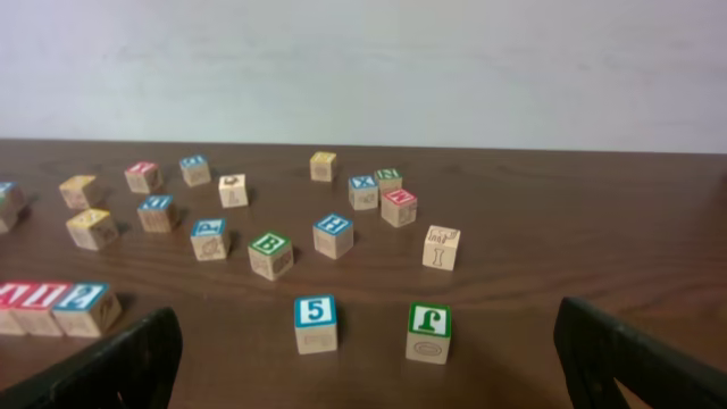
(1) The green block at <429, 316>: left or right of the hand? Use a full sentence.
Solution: Horizontally, the green block at <429, 316> is offset from the gripper to the right.
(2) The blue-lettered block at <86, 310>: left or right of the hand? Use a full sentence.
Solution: Horizontally, the blue-lettered block at <86, 310> is offset from the gripper to the left.
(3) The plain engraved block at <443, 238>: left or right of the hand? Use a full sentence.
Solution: Horizontally, the plain engraved block at <443, 238> is offset from the gripper to the right.
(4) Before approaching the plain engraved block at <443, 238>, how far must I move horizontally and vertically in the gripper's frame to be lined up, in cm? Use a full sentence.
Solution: The in-plane displacement from the gripper axis to the plain engraved block at <443, 238> amounts to 7.8 cm to the right and 10.5 cm down.
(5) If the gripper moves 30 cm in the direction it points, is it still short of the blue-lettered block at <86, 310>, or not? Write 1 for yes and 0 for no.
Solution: 0
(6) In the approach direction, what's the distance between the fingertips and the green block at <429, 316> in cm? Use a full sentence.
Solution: Counting only the direction the gripper points, the green block at <429, 316> is ahead of the jaw tips by 14.0 cm.
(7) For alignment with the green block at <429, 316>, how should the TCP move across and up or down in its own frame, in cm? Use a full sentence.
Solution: The alignment correction needed for the green block at <429, 316> in the gripper frame is 5.1 cm to the right and 11.8 cm down.
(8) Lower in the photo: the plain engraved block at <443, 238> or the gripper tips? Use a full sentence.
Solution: The gripper tips are lower in the photo.
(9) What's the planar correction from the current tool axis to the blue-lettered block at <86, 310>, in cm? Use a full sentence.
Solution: The in-plane displacement from the gripper axis to the blue-lettered block at <86, 310> amounts to 20.7 cm to the left and 11.7 cm down.
